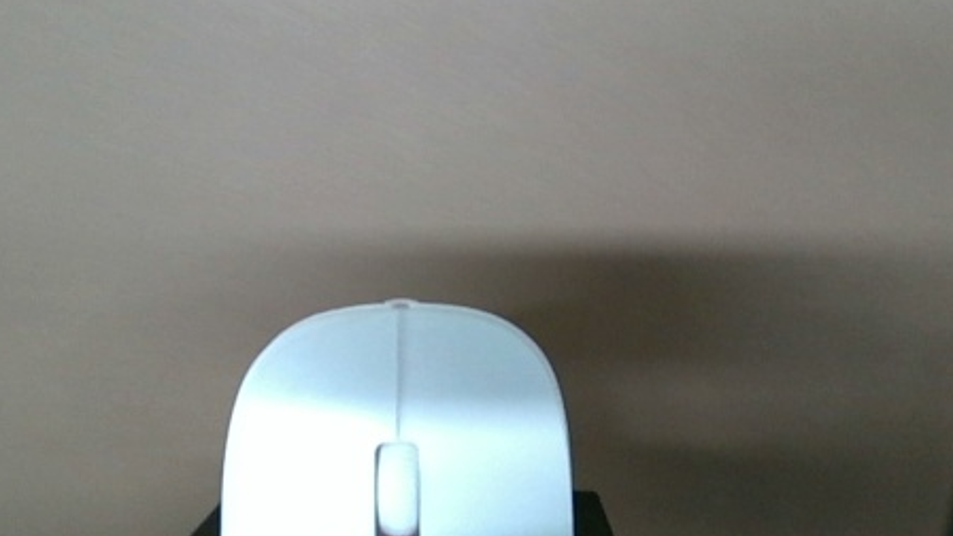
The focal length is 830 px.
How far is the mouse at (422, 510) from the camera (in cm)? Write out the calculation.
True span ≈ 5.6 cm
Edge pixels: (222, 510), (571, 510)
Span in the image = 571 - 222 = 349 px
Depth = focal length · true span / span in the image = 830 · 5.6 / 349 = 13.3 cm
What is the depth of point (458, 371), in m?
0.134
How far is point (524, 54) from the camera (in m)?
0.211
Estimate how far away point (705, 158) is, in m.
0.213
